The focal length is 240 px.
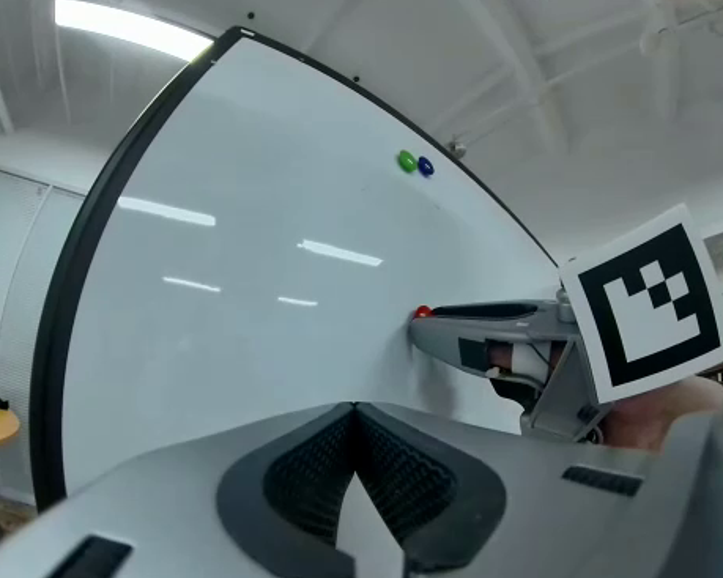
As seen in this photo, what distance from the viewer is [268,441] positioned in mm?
67

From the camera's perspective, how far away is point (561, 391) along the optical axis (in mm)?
93

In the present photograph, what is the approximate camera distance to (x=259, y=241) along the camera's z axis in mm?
144

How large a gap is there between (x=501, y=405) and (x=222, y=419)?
0.32 meters

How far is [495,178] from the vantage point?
253.0 cm

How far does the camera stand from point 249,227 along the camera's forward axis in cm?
14.2

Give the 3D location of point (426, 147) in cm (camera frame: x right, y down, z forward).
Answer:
(10.3, -22.7, 33.9)

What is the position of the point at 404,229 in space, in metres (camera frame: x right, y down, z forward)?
(0.043, -0.061, 0.236)

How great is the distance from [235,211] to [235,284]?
0.05 meters

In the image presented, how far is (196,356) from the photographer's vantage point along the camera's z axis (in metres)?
0.11

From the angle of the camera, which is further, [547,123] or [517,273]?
[547,123]

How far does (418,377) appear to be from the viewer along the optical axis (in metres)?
0.19

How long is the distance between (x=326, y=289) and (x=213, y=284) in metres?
0.07

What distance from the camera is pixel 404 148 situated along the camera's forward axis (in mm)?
291

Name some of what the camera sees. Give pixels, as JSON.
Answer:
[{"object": "red magnet", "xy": [421, 312]}]

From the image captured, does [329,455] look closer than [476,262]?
Yes

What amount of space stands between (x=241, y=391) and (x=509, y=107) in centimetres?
220.8

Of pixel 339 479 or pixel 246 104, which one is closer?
pixel 339 479
